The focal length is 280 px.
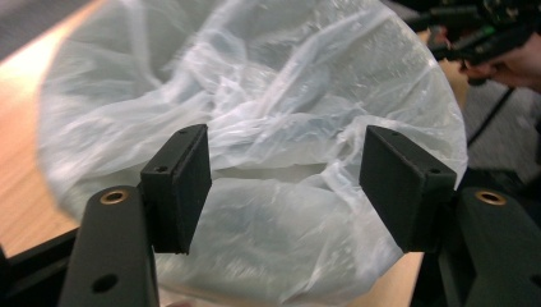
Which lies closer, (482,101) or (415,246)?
(415,246)

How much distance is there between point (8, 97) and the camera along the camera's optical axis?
361 millimetres

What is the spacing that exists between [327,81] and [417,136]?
7.0 cm

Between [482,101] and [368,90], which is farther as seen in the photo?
[482,101]

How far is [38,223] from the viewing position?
293 mm

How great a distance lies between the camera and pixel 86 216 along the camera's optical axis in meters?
0.07

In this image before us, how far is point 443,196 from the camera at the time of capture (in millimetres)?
75

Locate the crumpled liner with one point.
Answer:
(255, 128)

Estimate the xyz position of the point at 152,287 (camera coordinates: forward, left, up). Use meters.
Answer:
(0.050, 0.022, -0.024)

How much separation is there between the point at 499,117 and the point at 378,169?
5.003ft

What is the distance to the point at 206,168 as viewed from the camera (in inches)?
3.99

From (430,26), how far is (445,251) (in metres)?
0.39

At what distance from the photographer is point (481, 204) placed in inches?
2.66

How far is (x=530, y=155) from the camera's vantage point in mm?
1167

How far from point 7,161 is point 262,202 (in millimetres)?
356

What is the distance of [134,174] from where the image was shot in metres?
0.13

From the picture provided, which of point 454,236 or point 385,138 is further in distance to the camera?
point 385,138

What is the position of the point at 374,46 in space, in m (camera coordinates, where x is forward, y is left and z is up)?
(0.178, -0.067, 0.069)
